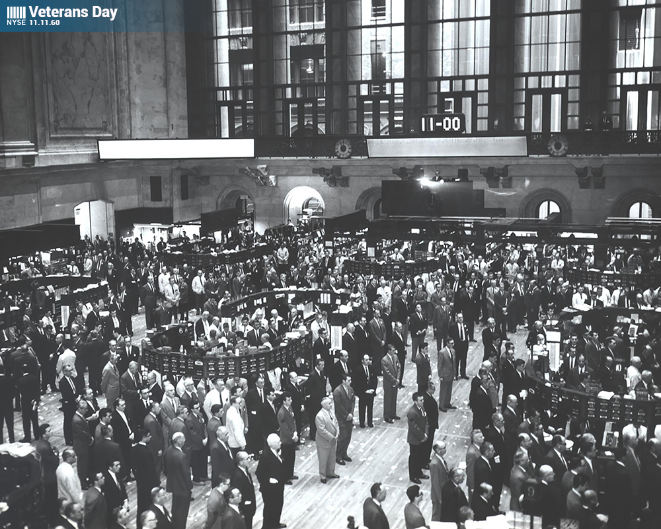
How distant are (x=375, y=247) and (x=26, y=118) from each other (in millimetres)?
15150

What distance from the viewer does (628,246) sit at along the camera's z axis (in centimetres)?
2056

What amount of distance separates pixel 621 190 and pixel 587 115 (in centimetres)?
362

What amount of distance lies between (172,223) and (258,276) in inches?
592

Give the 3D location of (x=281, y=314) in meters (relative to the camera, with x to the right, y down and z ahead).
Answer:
(-1.23, 1.26, 19.20)

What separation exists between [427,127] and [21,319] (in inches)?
629

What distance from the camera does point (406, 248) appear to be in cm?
2572

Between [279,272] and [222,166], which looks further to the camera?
[222,166]

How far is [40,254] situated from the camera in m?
24.4

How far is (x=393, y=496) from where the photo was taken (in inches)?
420

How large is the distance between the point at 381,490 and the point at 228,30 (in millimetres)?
33297

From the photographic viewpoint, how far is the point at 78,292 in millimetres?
18859

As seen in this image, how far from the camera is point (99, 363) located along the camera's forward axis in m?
14.5

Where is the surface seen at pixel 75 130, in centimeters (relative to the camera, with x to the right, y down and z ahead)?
(-1095, -575, 3256)

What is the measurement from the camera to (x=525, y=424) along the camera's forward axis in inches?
406

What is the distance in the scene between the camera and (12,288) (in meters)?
20.3

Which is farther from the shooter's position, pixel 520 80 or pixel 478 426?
pixel 520 80

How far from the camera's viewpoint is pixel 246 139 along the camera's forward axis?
3177 centimetres

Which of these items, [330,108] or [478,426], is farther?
[330,108]

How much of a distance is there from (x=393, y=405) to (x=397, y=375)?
26.0 inches

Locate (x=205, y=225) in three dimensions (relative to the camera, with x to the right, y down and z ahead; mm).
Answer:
(-5296, -1672, 32219)

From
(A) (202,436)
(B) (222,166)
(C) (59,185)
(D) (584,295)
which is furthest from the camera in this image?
(B) (222,166)

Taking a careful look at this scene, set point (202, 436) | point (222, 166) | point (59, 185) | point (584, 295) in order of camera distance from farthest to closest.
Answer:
1. point (222, 166)
2. point (59, 185)
3. point (584, 295)
4. point (202, 436)
